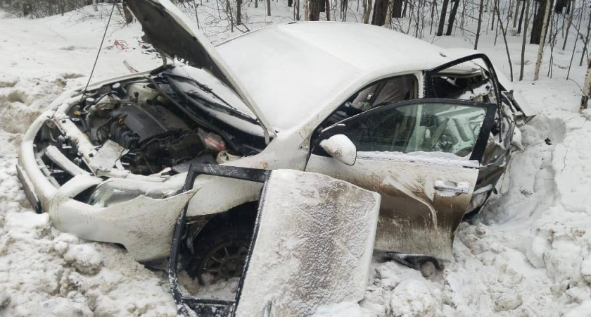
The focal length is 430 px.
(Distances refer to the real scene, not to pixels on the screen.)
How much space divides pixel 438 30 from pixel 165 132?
429 inches

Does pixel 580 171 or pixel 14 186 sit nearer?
pixel 14 186

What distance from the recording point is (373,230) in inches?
104

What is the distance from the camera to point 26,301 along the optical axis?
214 cm

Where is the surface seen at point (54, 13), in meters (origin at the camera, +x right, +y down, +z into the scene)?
(-9.80, -5.91, 17.45)

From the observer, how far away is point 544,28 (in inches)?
257

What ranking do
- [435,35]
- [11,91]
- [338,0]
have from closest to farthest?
[11,91]
[435,35]
[338,0]

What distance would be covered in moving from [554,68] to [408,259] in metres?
7.31

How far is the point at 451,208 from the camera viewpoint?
9.62 feet

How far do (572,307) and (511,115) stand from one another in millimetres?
2258

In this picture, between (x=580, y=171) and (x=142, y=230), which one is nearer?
(x=142, y=230)

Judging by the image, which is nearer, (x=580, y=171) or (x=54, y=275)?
(x=54, y=275)

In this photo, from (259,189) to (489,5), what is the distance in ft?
65.0

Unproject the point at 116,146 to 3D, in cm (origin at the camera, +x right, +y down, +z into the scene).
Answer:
(-122, -8, 293)

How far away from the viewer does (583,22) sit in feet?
47.4

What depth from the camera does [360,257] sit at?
2518mm

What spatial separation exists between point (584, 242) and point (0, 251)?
12.2 feet

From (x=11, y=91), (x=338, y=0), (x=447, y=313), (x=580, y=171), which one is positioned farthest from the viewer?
(x=338, y=0)

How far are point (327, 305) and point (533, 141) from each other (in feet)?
11.7

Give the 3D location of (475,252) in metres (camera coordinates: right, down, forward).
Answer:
(1.41, 0.74, 3.36)

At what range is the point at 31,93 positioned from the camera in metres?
5.25

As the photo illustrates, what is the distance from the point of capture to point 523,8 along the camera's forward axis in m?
13.9

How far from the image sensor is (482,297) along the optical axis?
2.97 metres
